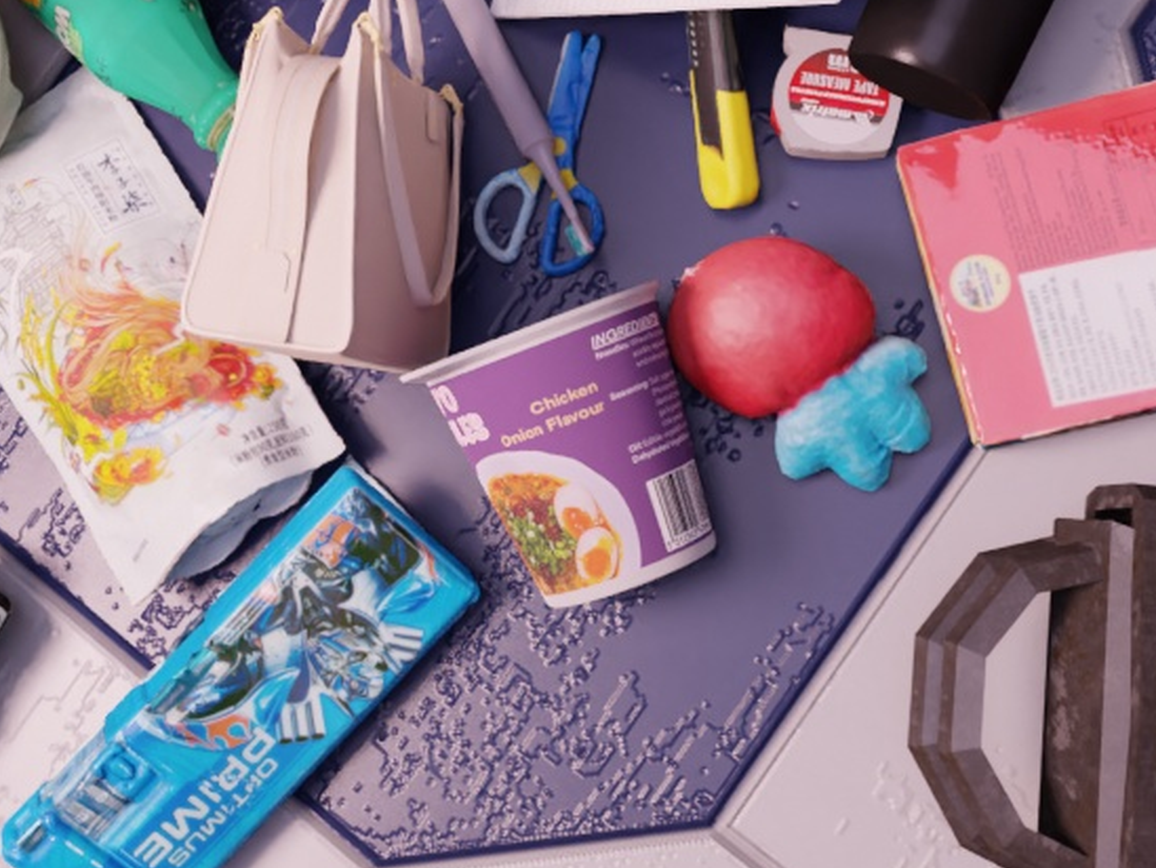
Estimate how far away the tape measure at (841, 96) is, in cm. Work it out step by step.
Edge pixels: (836, 34), (837, 161)
True size parallel to the image plane ≈ 6.1 cm
Size in pixels = √((837 - 836)² + (161 - 34)²) = 127 px
Focal length ≈ 1930 px
Depth = focal length × true size / size in pixels = 1930 × 6.1 / 127 = 92.7 cm
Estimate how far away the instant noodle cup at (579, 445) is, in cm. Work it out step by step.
Edge pixels: (529, 326), (632, 589)
True size parallel to the image plane ≈ 13.0 cm
Size in pixels = √((632 - 529)² + (589 - 326)²) = 282 px
Depth = focal length × true size / size in pixels = 1930 × 13.0 / 282 = 89.0 cm
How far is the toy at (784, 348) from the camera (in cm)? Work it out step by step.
Edge pixels: (704, 257), (909, 454)
True size parallel to the image plane ≈ 13.2 cm
Size in pixels = √((909 - 704)² + (454 - 257)²) = 284 px
Depth = focal length × true size / size in pixels = 1930 × 13.2 / 284 = 89.7 cm
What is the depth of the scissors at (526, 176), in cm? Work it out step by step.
Edge pixels: (604, 40), (485, 253)
True size parallel to the image plane ≈ 12.3 cm
Size in pixels = √((604 - 485)² + (253 - 40)²) = 244 px
Depth = focal length × true size / size in pixels = 1930 × 12.3 / 244 = 97.3 cm
